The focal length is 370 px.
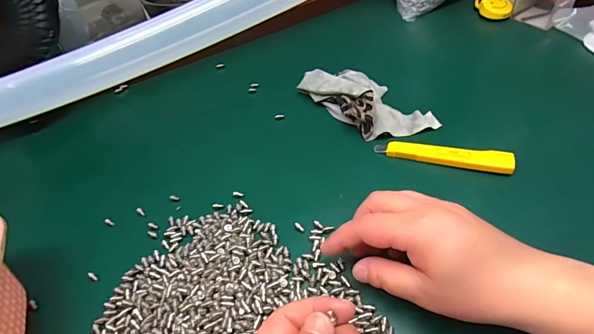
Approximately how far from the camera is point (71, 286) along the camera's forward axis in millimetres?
302

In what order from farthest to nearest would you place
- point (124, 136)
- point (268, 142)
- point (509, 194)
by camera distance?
point (509, 194) → point (124, 136) → point (268, 142)

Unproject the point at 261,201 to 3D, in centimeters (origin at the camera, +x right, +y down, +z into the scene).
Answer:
(-3.3, 3.3, 35.1)

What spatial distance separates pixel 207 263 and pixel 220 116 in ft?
0.682

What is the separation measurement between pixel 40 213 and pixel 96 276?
12.2 cm

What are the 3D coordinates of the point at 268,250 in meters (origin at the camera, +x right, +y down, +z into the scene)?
(-0.023, 0.070, 0.309)

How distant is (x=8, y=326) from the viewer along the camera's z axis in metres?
0.250

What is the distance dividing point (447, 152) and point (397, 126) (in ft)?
0.210

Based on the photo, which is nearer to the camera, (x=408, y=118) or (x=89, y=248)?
(x=89, y=248)

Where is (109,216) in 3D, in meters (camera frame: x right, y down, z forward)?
(-0.180, 0.047, 0.357)

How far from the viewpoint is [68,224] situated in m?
0.355

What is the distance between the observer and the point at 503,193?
612mm

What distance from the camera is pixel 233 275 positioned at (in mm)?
290

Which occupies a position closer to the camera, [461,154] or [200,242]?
[200,242]

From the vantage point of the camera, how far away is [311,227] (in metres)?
0.324

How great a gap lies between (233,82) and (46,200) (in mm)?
255

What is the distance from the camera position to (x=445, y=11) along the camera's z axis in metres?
0.595

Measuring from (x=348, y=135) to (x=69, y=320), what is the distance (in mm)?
299

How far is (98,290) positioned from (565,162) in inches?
23.68

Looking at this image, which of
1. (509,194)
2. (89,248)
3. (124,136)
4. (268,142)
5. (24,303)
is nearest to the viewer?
(24,303)

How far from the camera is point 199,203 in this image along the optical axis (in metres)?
0.356

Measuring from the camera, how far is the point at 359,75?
0.460 meters

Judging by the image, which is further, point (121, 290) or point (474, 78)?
point (474, 78)
